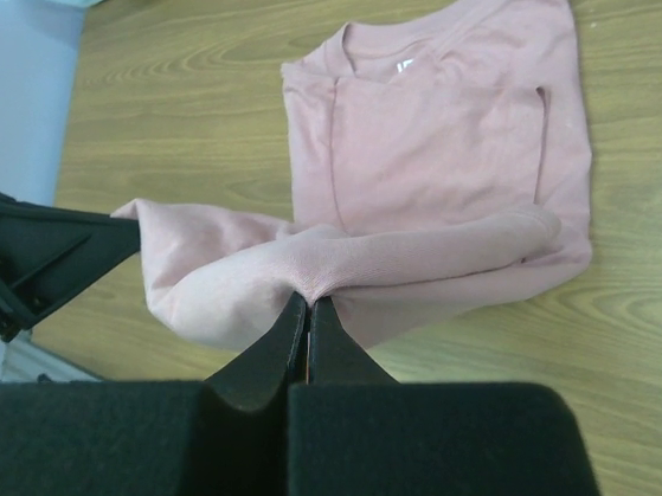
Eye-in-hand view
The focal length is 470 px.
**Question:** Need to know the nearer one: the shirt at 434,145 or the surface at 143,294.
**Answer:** The shirt at 434,145

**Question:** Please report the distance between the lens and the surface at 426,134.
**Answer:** ~36.0 cm

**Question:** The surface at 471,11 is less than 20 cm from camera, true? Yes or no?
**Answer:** No

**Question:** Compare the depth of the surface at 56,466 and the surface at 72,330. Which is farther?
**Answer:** The surface at 72,330

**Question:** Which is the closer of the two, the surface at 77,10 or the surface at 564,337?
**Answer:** The surface at 564,337

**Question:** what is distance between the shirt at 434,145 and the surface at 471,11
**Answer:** ~10.5 cm

